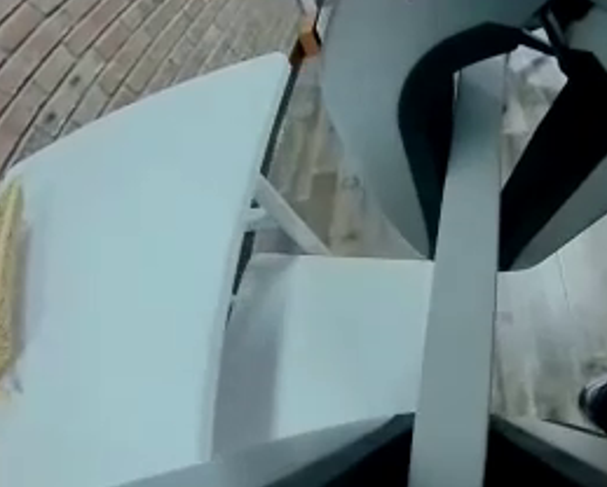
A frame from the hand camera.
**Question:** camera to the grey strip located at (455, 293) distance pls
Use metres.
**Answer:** roughly 0.090 metres

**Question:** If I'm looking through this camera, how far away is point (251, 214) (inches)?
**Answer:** roughly 23.8 inches

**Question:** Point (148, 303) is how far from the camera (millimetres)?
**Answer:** roughly 277 millimetres

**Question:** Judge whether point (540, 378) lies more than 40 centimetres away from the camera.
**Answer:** yes

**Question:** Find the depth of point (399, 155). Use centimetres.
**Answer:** roughly 9.2 centimetres

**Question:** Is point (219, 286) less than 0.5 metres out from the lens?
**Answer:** yes

